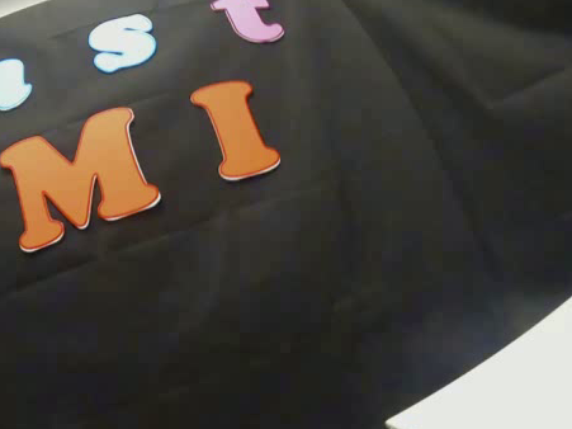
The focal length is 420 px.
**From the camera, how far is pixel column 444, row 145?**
117.6 cm.

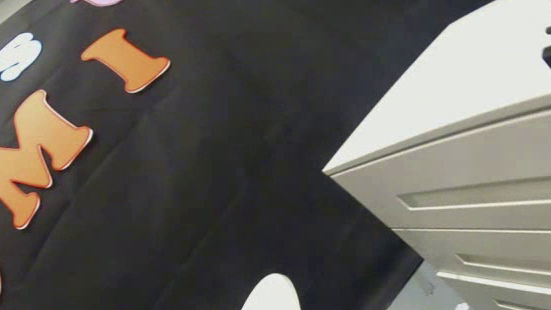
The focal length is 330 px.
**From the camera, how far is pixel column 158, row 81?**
95.6 cm.

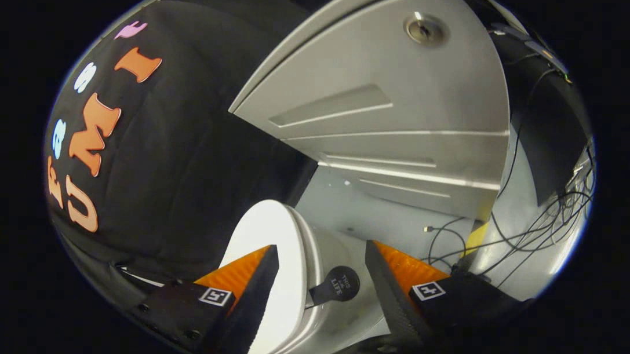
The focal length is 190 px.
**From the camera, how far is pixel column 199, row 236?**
92.7 cm.

